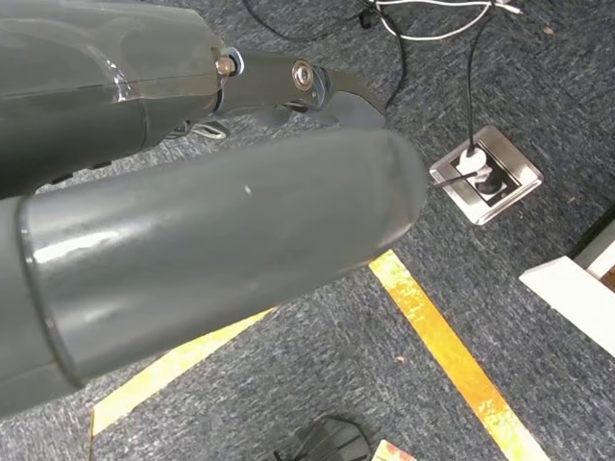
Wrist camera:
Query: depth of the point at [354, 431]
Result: 61.7 cm
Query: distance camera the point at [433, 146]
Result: 67.5 cm
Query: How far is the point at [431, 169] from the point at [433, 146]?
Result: 4.0 cm
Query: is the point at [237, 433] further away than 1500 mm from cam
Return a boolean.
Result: false
